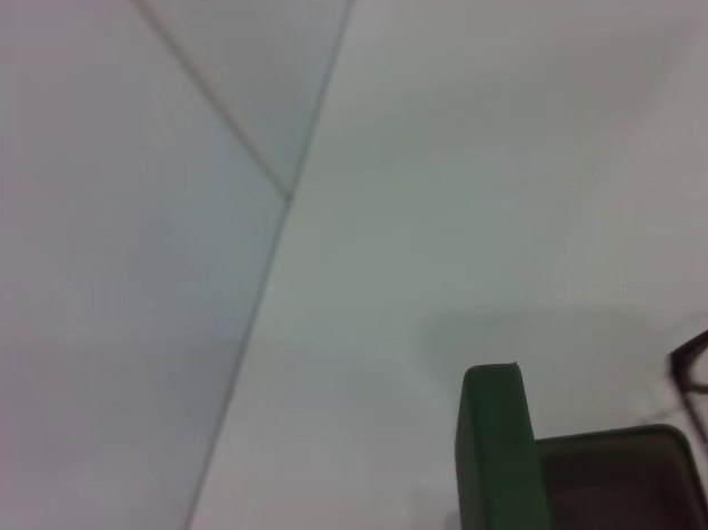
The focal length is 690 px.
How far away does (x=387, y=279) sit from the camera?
1.344 ft

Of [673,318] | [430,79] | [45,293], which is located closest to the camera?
[45,293]

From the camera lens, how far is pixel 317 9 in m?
0.50

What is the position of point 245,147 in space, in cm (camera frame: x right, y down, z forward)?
(-6.5, -7.0, 41.2)

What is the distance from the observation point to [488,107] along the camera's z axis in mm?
446

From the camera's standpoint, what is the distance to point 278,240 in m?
0.46

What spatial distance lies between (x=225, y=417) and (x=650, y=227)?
0.832ft

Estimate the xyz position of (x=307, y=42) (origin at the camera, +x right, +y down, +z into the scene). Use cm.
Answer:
(-3.3, -15.7, 48.7)

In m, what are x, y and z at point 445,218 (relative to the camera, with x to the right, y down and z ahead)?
(0.055, -0.028, 0.415)

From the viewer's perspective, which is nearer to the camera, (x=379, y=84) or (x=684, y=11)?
(x=684, y=11)

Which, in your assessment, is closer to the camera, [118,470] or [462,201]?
[118,470]

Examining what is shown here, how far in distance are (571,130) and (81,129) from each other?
26.9 centimetres

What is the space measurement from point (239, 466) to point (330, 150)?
0.23m

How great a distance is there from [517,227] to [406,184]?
0.08 m

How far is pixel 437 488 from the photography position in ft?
1.09

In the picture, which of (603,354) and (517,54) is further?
(517,54)

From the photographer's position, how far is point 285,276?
443 mm

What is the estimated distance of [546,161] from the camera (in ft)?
1.33

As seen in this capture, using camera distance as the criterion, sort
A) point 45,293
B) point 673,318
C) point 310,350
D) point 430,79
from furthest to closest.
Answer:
1. point 430,79
2. point 310,350
3. point 673,318
4. point 45,293

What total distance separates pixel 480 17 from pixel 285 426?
32.0 cm

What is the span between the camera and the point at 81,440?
0.29m

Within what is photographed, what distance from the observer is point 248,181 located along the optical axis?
16.35 inches

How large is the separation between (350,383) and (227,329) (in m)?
0.08
